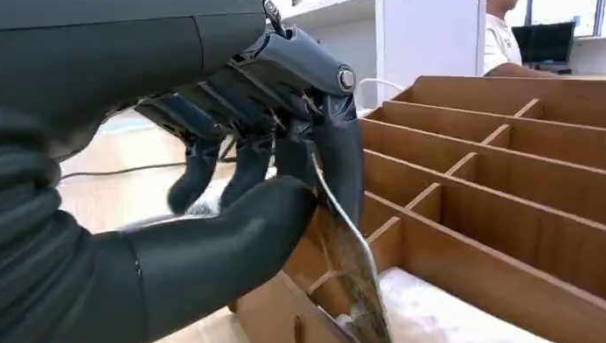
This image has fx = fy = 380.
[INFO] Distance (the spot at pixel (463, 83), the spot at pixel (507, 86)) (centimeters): 3.0
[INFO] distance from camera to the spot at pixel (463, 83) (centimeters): 24.0
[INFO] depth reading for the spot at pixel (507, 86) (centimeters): 21.5
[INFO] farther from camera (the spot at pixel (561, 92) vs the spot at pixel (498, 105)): spot at pixel (498, 105)
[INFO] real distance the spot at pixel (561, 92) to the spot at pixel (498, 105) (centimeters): 3.5
